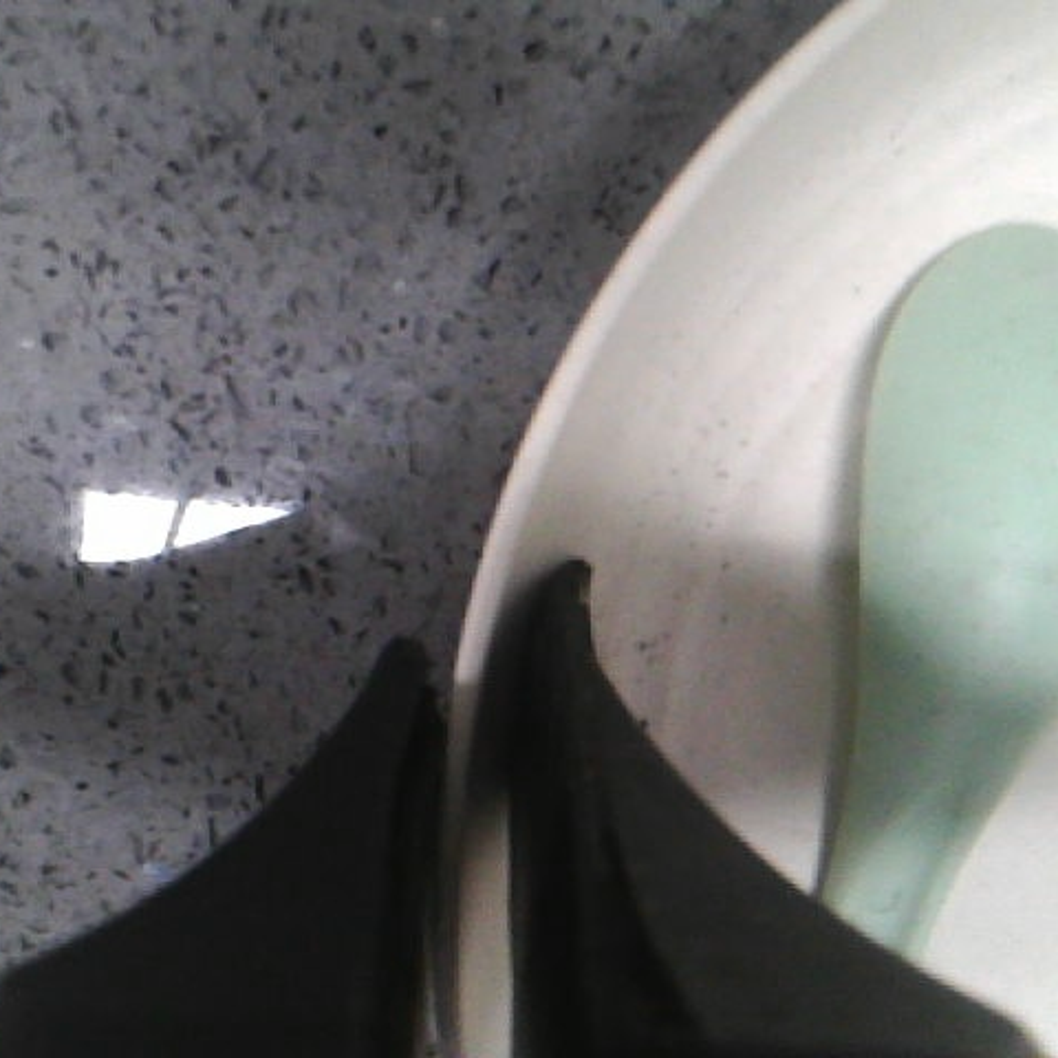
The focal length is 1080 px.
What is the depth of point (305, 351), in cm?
13.5
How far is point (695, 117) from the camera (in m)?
0.134
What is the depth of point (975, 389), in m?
0.138
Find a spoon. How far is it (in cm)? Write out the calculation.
Position in the image: (1017, 413)
Edges: (971, 843), (1040, 227)
Size in the image = √((1040 − 971)² + (843 − 227)²) = 620 px
Actual size ≈ 8.1 cm
Distance = focal length × actual size / size in the image = 1080 × 8.1 / 620 = 14.1 cm
